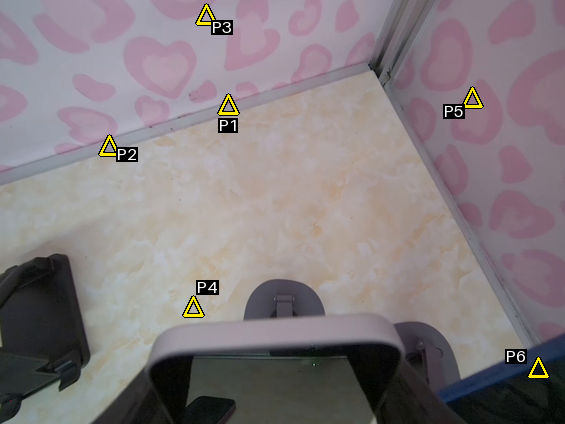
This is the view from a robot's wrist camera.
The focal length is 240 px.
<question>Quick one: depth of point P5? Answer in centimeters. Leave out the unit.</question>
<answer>27.7</answer>
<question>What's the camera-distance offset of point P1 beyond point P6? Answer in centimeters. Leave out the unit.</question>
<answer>21.6</answer>
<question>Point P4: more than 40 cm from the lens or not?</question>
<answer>no</answer>
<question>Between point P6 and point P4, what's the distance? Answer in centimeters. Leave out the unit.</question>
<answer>24.7</answer>
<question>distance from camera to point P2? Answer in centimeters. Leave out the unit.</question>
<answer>30.3</answer>
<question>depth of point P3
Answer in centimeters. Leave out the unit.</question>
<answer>23.1</answer>
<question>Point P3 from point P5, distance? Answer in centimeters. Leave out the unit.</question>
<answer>29.9</answer>
